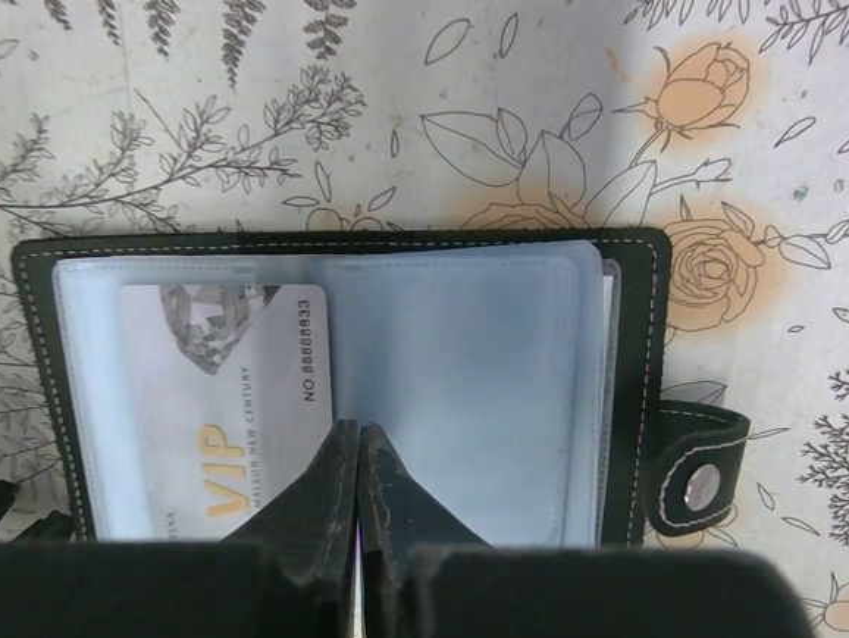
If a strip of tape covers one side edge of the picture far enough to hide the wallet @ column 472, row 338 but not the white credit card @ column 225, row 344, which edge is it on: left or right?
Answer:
right
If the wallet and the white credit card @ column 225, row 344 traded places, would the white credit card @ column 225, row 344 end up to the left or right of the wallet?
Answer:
right
